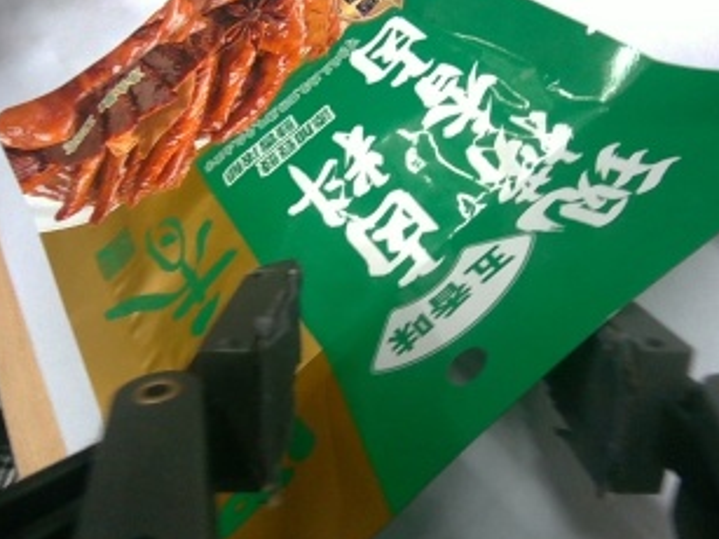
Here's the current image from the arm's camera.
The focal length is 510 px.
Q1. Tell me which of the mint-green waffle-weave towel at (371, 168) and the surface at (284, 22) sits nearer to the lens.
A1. not in view

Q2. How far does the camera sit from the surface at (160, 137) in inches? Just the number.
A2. 6.9

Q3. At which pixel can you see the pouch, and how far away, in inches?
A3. (488, 223), 4.6 inches

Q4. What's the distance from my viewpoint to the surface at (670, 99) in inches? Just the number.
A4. 4.4

